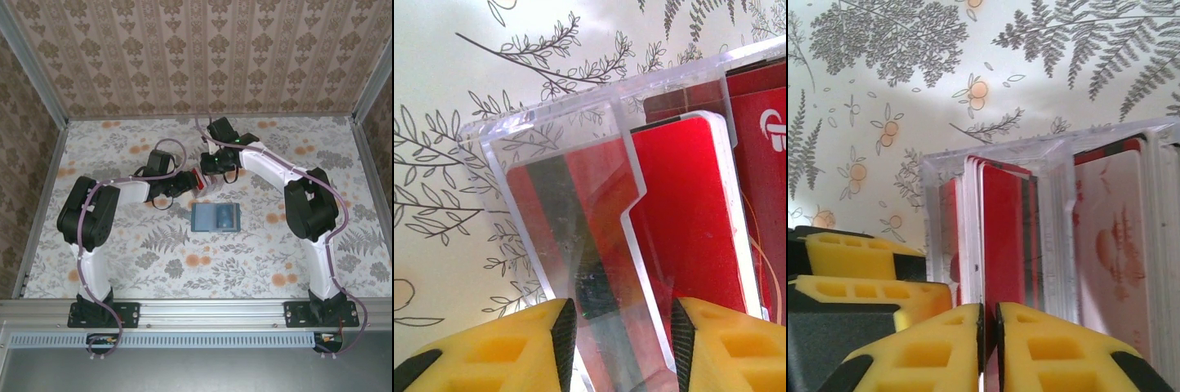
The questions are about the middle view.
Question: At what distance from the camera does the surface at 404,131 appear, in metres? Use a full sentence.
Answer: The distance between the lens and the surface at 404,131 is 0.082 m.

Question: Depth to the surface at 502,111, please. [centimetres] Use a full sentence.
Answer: The z-distance from the camera to the surface at 502,111 is 9.7 cm.

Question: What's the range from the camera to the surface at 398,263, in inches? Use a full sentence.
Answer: The depth of the surface at 398,263 is 3.2 in.

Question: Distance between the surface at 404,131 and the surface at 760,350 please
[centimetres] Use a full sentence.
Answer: The surface at 404,131 and the surface at 760,350 are 9.7 cm apart.

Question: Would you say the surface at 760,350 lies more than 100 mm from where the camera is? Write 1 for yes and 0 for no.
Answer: 0

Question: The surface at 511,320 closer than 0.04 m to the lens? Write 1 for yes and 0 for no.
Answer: 0

